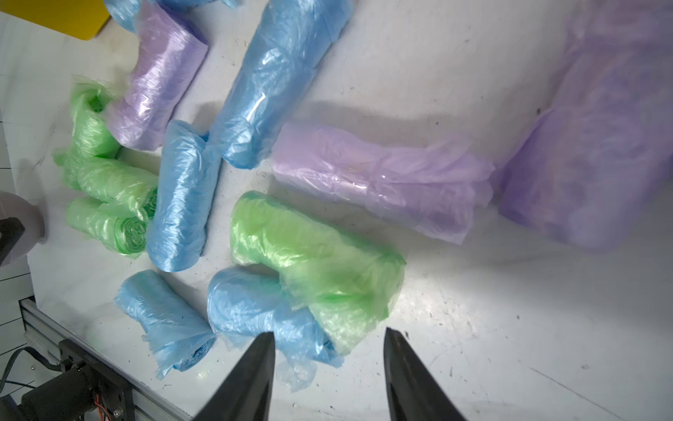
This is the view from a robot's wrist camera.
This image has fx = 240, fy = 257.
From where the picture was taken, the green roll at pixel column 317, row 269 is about 5 in away.
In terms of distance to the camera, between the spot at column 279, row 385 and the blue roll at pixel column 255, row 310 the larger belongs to the spot at column 279, row 385.
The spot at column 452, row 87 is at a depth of 5 in.
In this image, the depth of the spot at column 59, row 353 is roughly 16 in.
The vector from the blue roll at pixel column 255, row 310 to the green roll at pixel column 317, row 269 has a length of 2 in.
